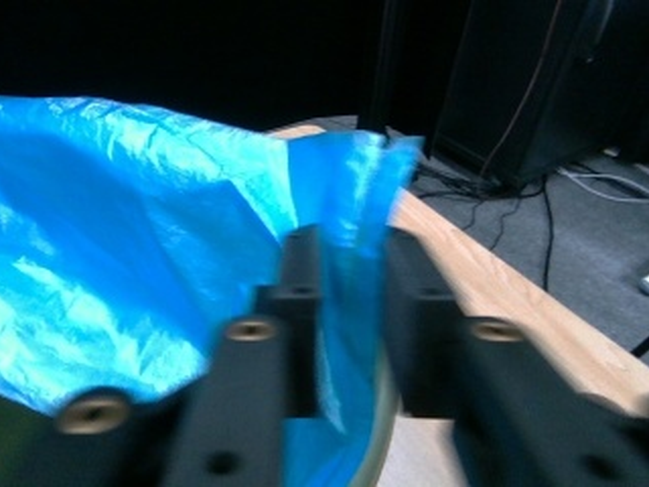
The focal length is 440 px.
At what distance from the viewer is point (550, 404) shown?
2.21 inches

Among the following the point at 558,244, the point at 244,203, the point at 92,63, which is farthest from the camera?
the point at 558,244

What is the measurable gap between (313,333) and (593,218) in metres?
1.836

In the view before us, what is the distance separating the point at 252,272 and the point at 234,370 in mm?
94

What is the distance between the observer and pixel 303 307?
0.255ft

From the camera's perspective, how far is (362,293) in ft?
0.347

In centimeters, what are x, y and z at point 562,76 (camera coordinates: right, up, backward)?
(71.2, 50.2, -134.8)

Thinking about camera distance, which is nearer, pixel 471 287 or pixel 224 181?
pixel 224 181

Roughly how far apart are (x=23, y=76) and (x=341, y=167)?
1.197m

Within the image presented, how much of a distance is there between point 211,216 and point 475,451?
0.390ft

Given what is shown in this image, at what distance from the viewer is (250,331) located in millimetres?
73

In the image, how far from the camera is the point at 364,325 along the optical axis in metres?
0.105

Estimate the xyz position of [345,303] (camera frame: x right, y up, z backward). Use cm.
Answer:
(0.5, -1.5, -10.9)

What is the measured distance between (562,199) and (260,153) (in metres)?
1.812

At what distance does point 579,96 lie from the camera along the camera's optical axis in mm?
1499

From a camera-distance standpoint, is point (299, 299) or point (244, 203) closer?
point (299, 299)

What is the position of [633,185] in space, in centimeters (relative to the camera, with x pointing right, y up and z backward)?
(121.2, 22.7, -177.9)

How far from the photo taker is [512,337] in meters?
0.070

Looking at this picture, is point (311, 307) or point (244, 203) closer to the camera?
point (311, 307)

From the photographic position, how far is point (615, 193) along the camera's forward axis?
177.0cm

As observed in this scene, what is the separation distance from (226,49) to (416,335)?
1342mm

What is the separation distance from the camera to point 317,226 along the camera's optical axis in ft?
0.394

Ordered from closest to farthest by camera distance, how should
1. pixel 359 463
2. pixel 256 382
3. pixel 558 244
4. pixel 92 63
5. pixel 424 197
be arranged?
pixel 256 382 → pixel 359 463 → pixel 92 63 → pixel 558 244 → pixel 424 197
